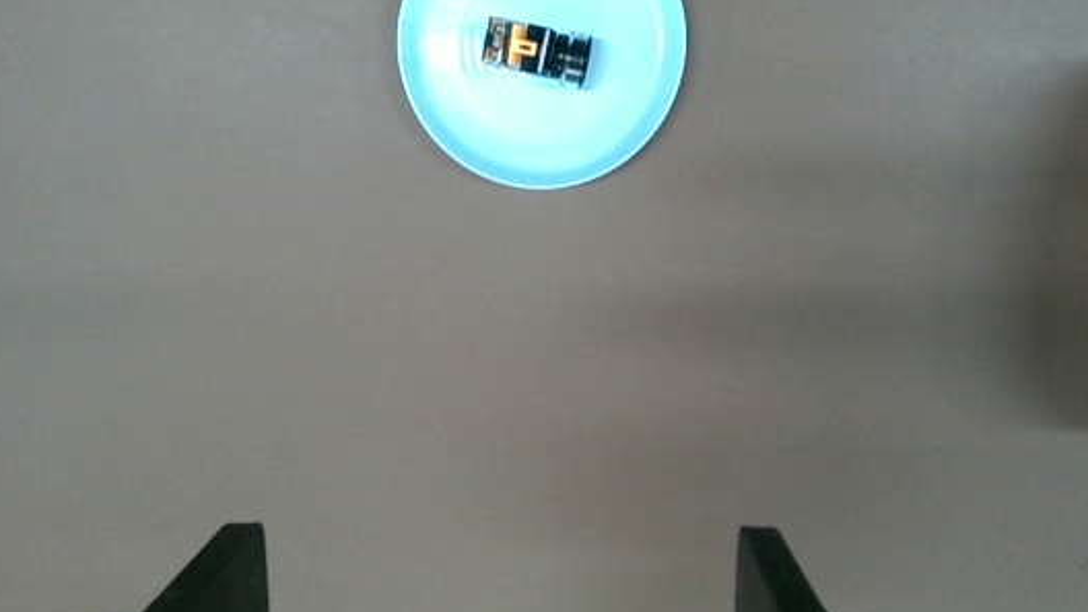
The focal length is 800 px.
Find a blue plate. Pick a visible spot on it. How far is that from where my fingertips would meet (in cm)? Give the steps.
Where the fingertips would meet: pixel (502, 570), depth ≈ 16.4 cm
Blue plate: pixel (547, 141), depth ≈ 53.6 cm
Forward = object depth - fingertip depth = 53.6 - 16.4 = 37.2 cm
Right of the fingertips ≈ 0.7 cm
Down from the fingertips ≈ -14.7 cm
Distance = sqrt(forward^2 + right^2 + down^2) = sqrt(37.2^2 + 0.7^2 + (-14.7)^2) = 40.0 cm
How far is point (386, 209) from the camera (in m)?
0.555
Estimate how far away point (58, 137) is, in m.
0.553
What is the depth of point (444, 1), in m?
0.516
